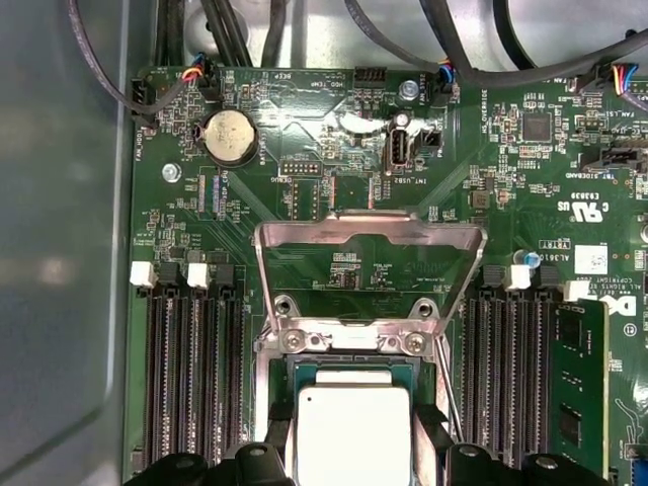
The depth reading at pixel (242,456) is 10.1 centimetres.
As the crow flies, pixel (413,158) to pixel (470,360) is 8.3 centimetres.
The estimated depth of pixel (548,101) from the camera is 16.1 centimetres.
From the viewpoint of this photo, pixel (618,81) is 14.3 centimetres away.
